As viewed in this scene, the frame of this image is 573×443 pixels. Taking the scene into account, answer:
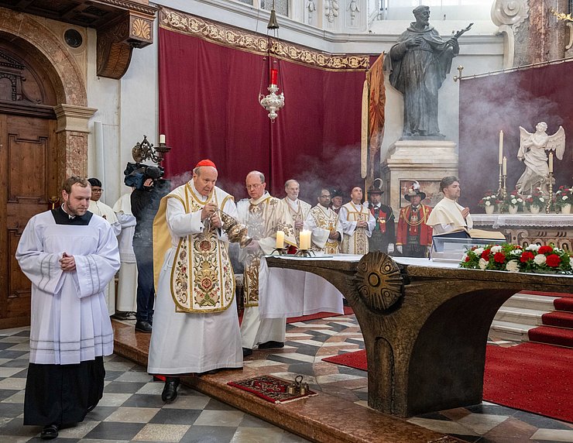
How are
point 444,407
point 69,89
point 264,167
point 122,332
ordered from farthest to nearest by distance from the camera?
point 264,167
point 69,89
point 122,332
point 444,407

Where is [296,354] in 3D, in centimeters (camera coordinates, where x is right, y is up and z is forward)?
(10, -121, 534)

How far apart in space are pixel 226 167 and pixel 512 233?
173 inches

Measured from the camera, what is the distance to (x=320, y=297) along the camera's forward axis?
4840 millimetres

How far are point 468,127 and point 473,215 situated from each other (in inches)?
78.8

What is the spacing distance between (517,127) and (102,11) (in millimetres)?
6665

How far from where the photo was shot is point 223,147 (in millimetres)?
9164

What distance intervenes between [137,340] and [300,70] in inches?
240

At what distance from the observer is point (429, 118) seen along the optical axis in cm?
1027

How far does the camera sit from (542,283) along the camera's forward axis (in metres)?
2.56

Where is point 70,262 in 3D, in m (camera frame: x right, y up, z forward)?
(-1.34, -0.25, 3.64)

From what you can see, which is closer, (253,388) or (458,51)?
(253,388)

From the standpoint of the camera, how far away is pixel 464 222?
609 centimetres

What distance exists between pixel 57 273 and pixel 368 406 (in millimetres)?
2115

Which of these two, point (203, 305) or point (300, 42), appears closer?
point (203, 305)

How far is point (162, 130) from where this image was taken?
838 centimetres

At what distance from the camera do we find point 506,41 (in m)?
10.6

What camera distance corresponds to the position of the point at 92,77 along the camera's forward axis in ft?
25.4

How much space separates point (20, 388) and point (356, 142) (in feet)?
24.2

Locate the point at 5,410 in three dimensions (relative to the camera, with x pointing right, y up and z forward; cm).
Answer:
(-196, -132, 409)

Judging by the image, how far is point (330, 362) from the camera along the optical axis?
502cm

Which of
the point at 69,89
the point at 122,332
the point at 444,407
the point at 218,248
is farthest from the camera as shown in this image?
the point at 69,89
